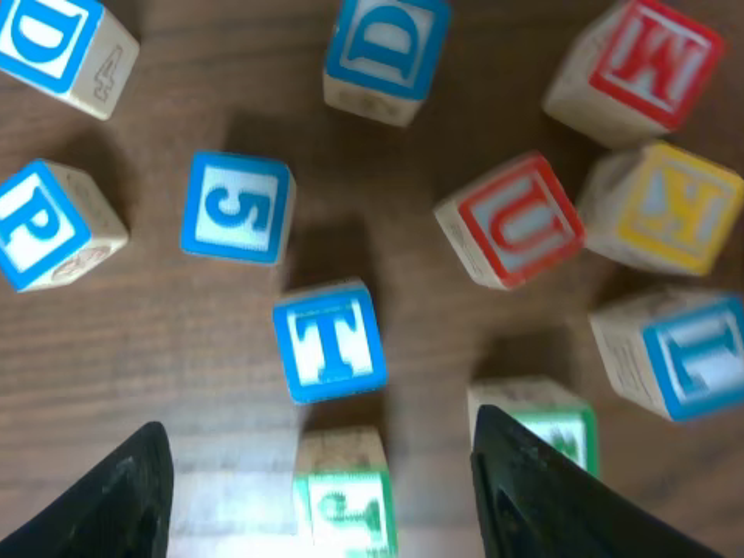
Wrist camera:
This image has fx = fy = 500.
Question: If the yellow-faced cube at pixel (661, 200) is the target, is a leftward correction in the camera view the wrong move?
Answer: yes

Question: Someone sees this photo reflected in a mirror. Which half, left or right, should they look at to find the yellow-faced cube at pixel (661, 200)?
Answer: left

